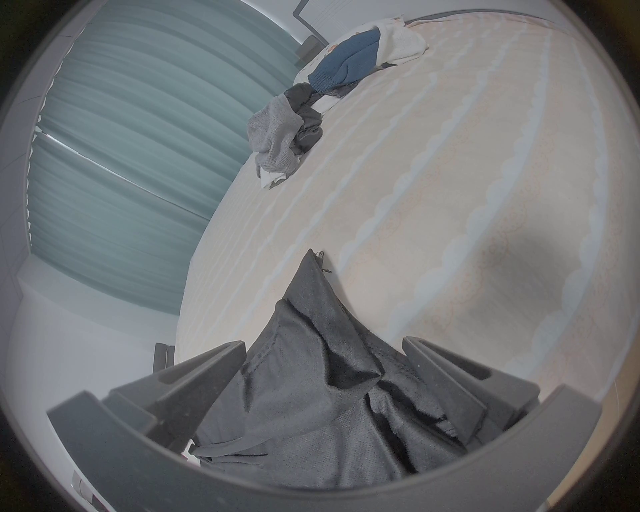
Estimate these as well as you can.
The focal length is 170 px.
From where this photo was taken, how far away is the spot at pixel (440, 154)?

123 millimeters

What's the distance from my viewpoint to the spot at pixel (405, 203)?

136 millimeters

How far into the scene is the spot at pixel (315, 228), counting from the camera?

209 millimeters

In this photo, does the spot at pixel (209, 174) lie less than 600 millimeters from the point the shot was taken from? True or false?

False

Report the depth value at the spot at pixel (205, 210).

1379 millimeters

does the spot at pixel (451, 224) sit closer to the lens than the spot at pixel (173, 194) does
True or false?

True

